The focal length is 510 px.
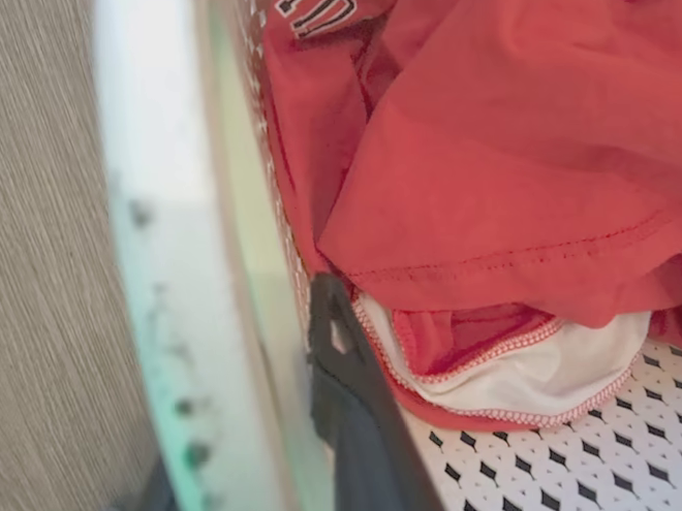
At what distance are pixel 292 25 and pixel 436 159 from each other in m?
0.058

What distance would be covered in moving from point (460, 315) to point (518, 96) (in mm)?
76

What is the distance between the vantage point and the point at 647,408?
0.597 ft

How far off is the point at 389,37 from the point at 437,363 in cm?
10.3

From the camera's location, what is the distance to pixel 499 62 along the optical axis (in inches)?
4.49

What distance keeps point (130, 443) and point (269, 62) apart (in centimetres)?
31.8

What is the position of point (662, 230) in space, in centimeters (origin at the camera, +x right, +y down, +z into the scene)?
(9.4, -0.8, 15.2)

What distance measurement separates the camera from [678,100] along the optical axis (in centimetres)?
12.4

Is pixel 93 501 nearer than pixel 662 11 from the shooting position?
No

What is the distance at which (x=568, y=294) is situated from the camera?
0.156 metres

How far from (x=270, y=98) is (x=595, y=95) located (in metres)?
0.086

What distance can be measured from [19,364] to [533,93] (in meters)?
0.344

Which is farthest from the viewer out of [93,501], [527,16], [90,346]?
[93,501]

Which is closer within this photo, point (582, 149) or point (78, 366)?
point (582, 149)

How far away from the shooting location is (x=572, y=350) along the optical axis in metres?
0.178

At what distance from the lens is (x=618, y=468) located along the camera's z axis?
0.540 ft

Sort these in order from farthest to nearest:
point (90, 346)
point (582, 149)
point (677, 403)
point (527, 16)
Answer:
point (90, 346), point (677, 403), point (582, 149), point (527, 16)

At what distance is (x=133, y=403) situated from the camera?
0.348 m

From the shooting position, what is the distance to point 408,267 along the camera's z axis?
0.149 m

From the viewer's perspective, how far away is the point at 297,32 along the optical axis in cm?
14.5

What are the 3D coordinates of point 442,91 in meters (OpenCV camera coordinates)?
(0.025, -0.041, 0.123)

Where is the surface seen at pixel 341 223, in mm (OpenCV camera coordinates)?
(0, -9, 143)

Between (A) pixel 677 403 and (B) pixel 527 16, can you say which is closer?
(B) pixel 527 16
